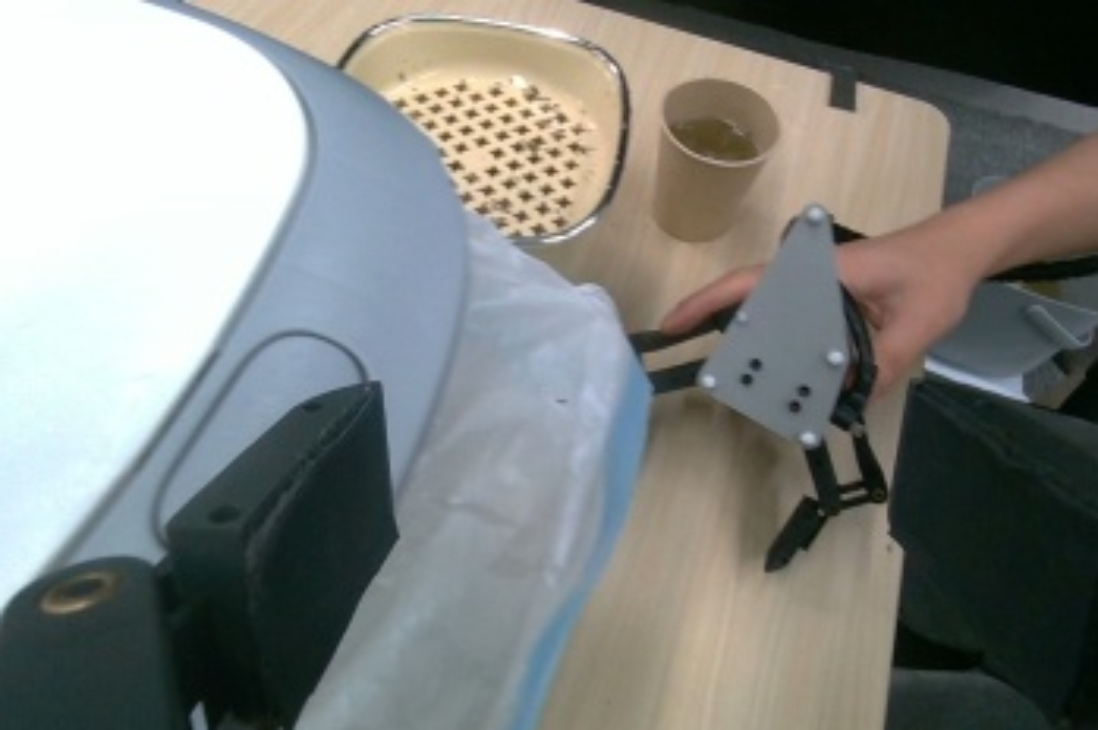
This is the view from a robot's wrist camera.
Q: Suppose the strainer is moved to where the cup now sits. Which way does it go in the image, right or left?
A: Right.
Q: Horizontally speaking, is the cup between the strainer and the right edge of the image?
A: Yes.
